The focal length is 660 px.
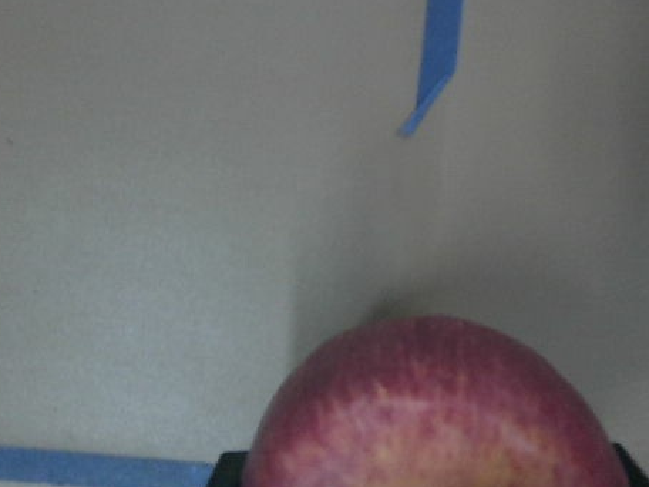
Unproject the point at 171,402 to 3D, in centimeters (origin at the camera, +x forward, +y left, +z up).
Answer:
(19.3, 4.4, -4.5)

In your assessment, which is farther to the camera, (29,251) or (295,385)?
(29,251)

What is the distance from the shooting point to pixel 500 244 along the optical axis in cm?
18.5

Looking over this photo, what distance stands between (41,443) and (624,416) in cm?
16.7

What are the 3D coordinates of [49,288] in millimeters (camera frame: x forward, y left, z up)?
(194, 78, -13)

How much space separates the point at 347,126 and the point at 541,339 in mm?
82

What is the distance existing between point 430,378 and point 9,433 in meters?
0.14

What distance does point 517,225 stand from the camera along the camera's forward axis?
0.18m

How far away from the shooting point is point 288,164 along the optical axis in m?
0.19

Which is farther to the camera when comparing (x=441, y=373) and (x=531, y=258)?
(x=531, y=258)

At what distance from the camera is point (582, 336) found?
185 mm

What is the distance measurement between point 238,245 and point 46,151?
6.0 centimetres

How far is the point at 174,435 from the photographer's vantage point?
19.4 cm

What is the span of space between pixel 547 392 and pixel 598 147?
8.6 centimetres

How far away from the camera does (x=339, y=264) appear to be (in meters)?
0.19

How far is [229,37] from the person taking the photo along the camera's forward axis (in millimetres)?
187

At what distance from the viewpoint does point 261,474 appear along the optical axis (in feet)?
0.43

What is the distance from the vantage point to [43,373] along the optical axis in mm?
195

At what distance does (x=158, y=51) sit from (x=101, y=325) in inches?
3.11

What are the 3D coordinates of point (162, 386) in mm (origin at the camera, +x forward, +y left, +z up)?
(193, 46, -41)

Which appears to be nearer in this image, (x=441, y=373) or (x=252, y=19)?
(x=441, y=373)
